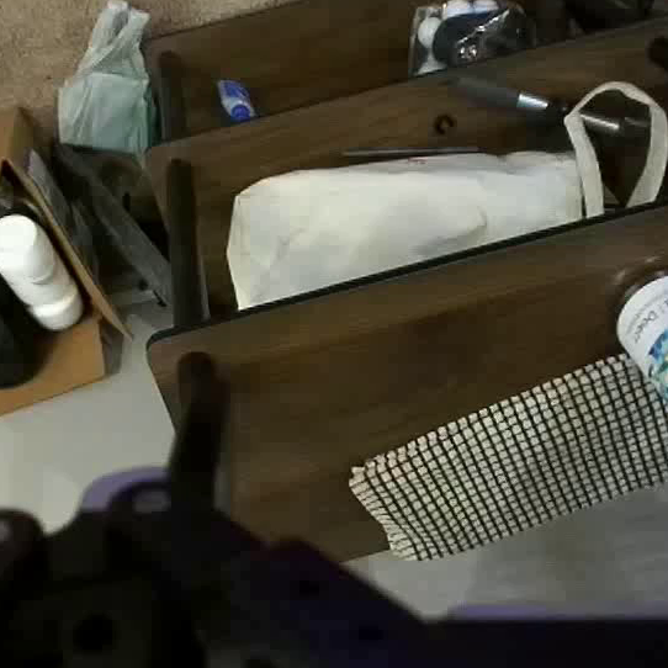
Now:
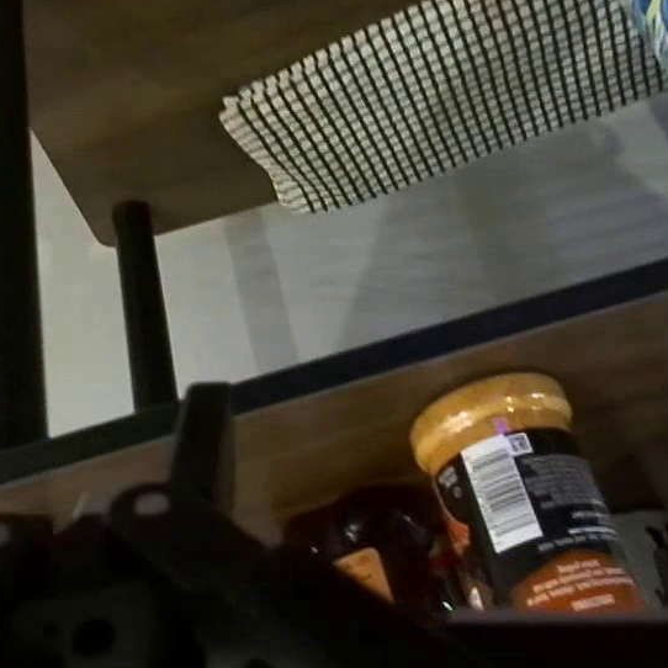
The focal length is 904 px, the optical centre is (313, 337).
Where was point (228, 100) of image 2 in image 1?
[356, 470]
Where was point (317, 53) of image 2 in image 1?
[428, 434]
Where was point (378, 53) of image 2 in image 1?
[478, 435]
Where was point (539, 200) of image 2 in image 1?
[614, 550]
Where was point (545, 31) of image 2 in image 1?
[611, 418]
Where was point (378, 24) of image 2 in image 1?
[477, 413]
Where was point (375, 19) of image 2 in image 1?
[475, 409]
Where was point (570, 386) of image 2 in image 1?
out of view
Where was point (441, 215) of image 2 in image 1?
[527, 561]
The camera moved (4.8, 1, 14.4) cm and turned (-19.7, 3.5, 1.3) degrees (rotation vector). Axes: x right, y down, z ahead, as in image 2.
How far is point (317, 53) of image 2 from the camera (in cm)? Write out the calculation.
Same point in image 1: (428, 434)
Lens distortion: small
With the camera's turn undone = (428, 434) rotated by (19.7, -3.5, -1.3) degrees = (372, 117)
Parallax in y = 117 - 53 = 64 px
Pixels from centre = 117 - 337 = -220 px
Depth = (focal length × move down - pixels from centre × move ahead) / parallax = (904 × 1 - (-220) × 14.4) / 64 = (904 - (-3168)) / 64 = 4072 / 64 = 63.6 cm
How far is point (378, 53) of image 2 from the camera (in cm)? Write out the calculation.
Same point in image 1: (478, 435)
Lens distortion: small
With the camera's turn undone = (478, 435) rotated by (19.7, -3.5, -1.3) degrees = (423, 117)
Parallax in y = 117 - 53 = 64 px
Pixels from centre = 117 - 337 = -220 px
Depth = (focal length × move down - pixels from centre × move ahead) / parallax = (904 × 1 - (-220) × 14.4) / 64 = (904 - (-3168)) / 64 = 4072 / 64 = 63.6 cm
